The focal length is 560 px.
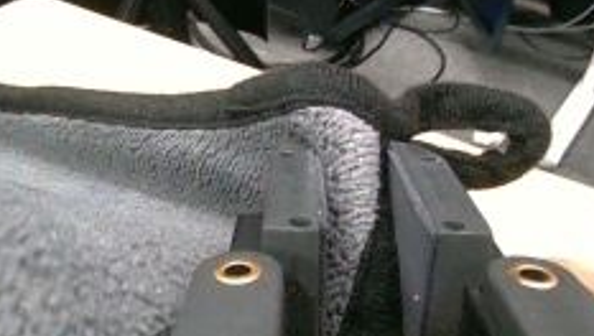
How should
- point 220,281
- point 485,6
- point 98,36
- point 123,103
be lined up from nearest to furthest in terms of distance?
point 220,281
point 123,103
point 98,36
point 485,6

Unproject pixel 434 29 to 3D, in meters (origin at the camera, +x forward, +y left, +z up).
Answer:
(1.760, -0.440, 0.443)

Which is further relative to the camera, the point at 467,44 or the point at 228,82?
the point at 467,44

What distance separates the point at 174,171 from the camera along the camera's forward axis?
0.118 metres

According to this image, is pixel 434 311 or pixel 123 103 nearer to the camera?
pixel 434 311

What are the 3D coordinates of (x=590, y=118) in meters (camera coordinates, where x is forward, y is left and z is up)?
(1.390, -0.746, 0.127)

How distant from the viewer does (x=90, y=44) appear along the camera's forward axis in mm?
485

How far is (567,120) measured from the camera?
133.6cm

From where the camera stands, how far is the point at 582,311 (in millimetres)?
62

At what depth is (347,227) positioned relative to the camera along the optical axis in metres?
0.091

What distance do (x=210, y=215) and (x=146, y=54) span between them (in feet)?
1.270

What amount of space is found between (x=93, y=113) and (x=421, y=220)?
3.64 inches

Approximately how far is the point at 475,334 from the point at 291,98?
0.178 ft

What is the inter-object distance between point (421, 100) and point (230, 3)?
1.513m

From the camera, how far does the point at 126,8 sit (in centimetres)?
137.7

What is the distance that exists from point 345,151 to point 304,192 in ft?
0.055

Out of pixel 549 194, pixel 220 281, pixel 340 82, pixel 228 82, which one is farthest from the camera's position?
pixel 228 82

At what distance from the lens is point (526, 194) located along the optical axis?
0.334 meters

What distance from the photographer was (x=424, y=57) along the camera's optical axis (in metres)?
1.642

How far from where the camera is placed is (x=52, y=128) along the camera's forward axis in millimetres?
149

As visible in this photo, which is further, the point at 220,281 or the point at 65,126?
the point at 65,126

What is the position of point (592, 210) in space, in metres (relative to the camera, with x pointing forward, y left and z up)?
(0.323, -0.175, -0.025)
